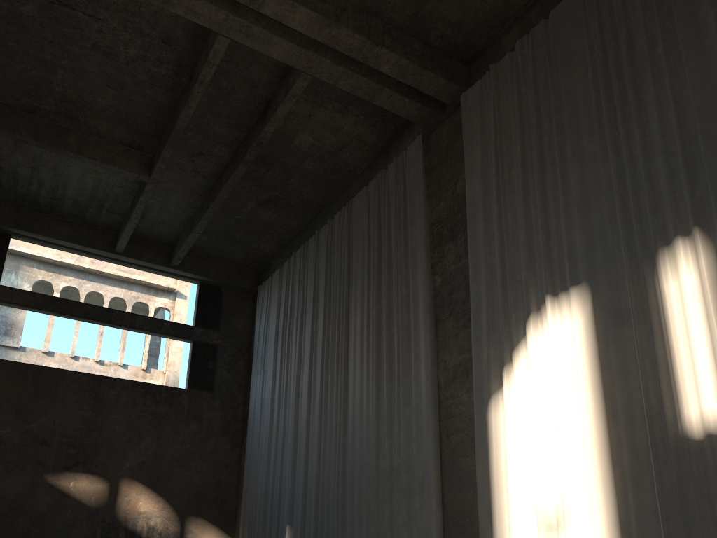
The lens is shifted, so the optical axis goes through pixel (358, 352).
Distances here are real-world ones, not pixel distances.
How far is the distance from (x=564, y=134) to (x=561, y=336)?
108 inches

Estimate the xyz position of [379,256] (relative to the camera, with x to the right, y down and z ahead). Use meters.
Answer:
(0.40, -1.81, 11.67)

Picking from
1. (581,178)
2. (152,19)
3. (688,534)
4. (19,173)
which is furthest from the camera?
(19,173)

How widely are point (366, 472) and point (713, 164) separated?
684 centimetres

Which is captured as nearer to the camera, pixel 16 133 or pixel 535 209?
pixel 535 209

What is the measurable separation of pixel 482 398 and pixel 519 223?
244 cm

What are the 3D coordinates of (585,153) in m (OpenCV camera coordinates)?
(2.81, -2.46, 7.64)

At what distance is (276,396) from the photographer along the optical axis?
14732 millimetres

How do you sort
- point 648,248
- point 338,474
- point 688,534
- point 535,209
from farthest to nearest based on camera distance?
point 338,474 > point 535,209 > point 648,248 > point 688,534

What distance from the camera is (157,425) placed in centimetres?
1550

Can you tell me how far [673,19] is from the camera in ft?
22.8

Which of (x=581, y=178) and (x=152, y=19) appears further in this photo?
(x=152, y=19)

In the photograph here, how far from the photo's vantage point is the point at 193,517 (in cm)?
1533

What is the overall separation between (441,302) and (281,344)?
6.01 m

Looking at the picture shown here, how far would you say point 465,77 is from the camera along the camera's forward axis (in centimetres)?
1045

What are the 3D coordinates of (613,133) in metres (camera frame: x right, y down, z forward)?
(3.01, -2.59, 7.28)

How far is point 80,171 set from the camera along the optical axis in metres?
13.6

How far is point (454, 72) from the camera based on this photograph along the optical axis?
1031cm

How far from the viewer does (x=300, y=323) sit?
46.6 feet

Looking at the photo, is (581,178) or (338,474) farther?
(338,474)

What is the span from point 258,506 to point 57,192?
8666 millimetres

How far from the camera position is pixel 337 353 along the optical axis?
40.5 ft

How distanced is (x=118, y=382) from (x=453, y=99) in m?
10.3
